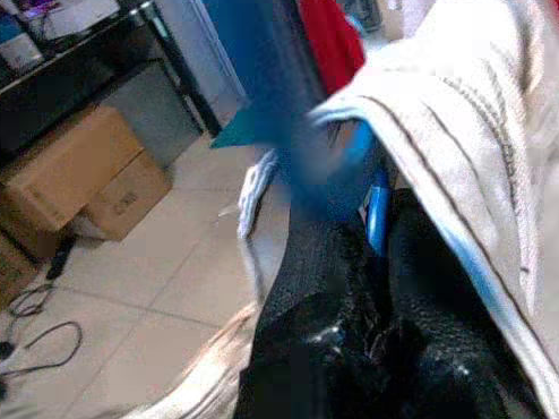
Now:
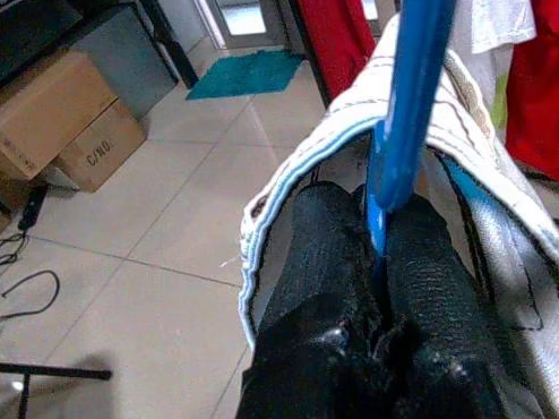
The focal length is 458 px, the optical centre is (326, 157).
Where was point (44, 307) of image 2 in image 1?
[66, 359]
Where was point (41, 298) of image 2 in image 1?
[63, 350]
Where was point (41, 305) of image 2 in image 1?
[62, 357]
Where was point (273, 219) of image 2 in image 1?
moved
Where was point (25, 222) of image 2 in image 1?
[52, 272]
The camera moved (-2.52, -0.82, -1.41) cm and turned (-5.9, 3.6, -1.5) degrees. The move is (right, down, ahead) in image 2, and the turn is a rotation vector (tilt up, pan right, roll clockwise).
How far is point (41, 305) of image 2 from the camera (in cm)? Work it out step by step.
Match in image 1: (62, 357)
Lens distortion: small
Without the rotation = (62, 357) rotated by (5.9, -3.6, 1.5) degrees = (29, 302)
Parallax in x = 29 - 41 = -12 px
Pixels from centre = 29 - 326 = -297 px
Depth = (focal length · move right - pixels from centre · move ahead) / parallax = (458 · (-2.52) - (-297) · (-1.41)) / (-12) = (-1154.16 - 418.77) / (-12) = -1572.93 / (-12) = 131.1 cm
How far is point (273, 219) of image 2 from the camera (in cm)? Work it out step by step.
Match in image 1: it moved, so can't triangulate
Estimated depth ≈ 10.2 cm
